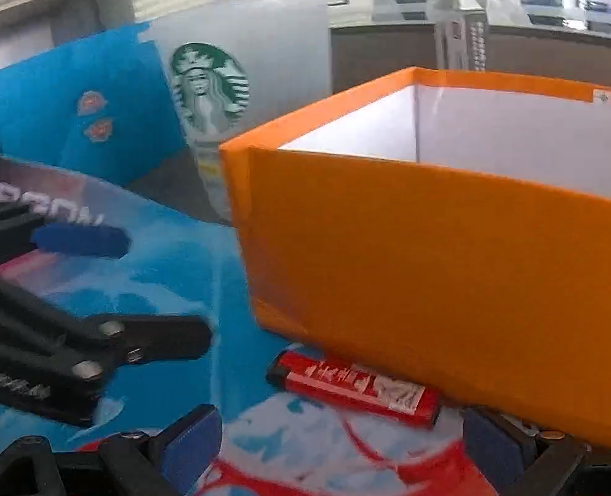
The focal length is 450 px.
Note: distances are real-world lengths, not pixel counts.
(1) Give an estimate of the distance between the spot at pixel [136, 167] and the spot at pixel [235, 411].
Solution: 0.433 meters
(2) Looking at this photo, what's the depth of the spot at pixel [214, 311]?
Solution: 0.271 meters
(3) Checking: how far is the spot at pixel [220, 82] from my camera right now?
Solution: 0.309 meters
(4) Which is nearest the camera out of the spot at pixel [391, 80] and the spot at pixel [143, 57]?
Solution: the spot at pixel [391, 80]
